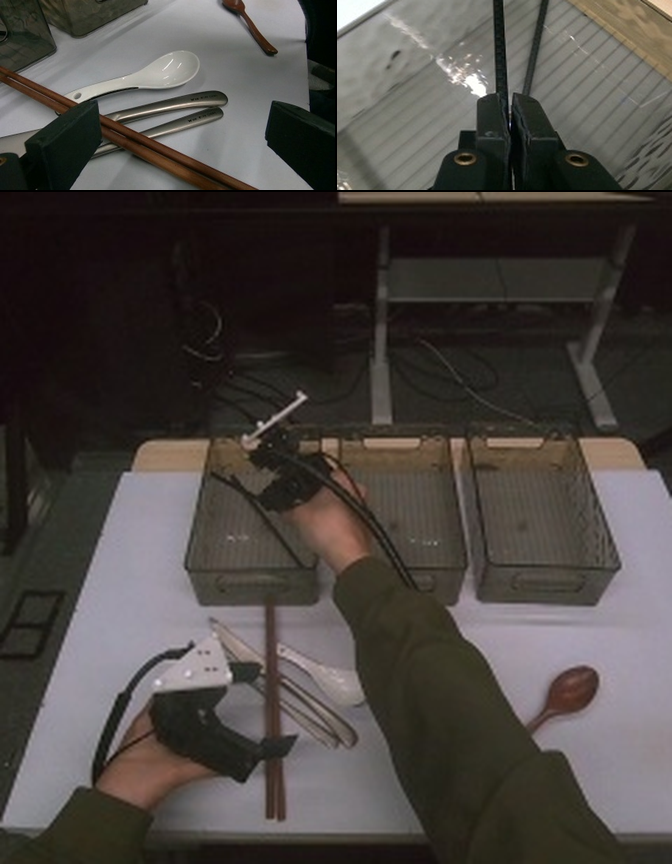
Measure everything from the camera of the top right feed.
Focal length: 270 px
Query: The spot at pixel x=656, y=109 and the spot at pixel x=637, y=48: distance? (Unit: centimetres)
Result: They're about 5.2 centimetres apart.
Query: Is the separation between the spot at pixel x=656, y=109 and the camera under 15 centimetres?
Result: no
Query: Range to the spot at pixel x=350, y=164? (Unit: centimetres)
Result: About 17.3 centimetres.
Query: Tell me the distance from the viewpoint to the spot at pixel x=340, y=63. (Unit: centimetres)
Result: Somewhere near 13.9 centimetres.
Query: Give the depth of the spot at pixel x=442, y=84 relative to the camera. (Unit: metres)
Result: The spot at pixel x=442, y=84 sits about 0.200 metres away.
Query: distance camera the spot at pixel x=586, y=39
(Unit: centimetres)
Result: It's roughly 22.5 centimetres from the lens.
